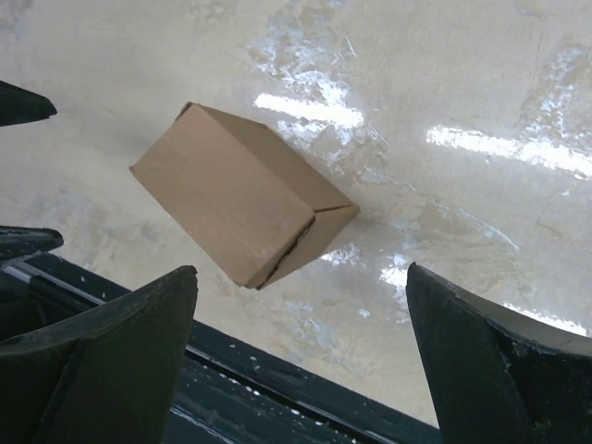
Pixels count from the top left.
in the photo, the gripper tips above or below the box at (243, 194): Below.
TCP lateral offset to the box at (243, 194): 3cm left.
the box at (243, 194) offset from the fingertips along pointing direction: 7cm.
